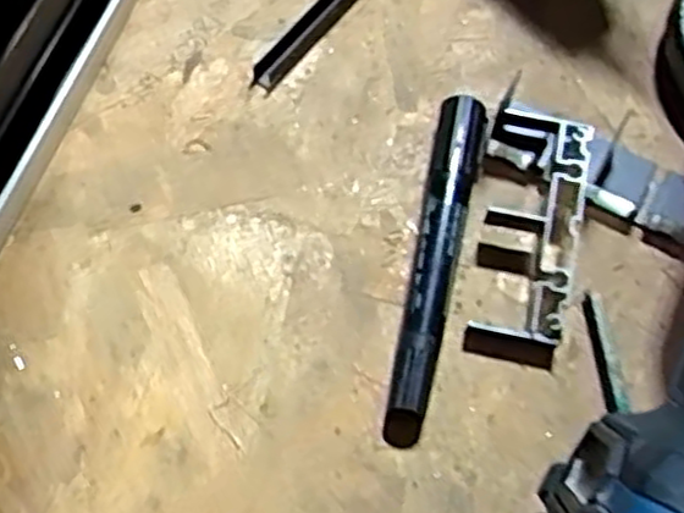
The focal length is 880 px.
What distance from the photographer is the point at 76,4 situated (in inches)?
14.38

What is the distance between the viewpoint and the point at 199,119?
1.253ft

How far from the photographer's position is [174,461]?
30.7 centimetres

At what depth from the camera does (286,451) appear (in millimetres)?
311

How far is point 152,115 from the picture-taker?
1.252ft

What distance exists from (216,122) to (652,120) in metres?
0.195

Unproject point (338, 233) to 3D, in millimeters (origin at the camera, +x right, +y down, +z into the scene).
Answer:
(-1, -9, 358)

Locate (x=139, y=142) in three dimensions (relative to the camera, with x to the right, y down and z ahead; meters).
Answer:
(-0.086, -0.049, 0.374)

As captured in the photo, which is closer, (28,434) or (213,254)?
(28,434)

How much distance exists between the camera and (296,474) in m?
0.307

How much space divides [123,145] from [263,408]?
132mm

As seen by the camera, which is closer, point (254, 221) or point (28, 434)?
point (28, 434)

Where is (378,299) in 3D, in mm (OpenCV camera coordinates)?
(14, 17, 344)

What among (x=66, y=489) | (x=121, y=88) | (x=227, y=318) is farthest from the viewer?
(x=121, y=88)

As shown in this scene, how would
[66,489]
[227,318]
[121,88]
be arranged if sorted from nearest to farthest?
[66,489], [227,318], [121,88]

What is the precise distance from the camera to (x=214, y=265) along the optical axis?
346 millimetres

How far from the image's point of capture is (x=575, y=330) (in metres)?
0.339

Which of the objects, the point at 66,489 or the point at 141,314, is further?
the point at 141,314

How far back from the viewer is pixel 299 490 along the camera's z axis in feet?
1.000

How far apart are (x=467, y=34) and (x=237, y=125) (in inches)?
4.79

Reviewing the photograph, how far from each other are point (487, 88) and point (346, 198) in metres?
0.087

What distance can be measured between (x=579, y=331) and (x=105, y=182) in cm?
19.9
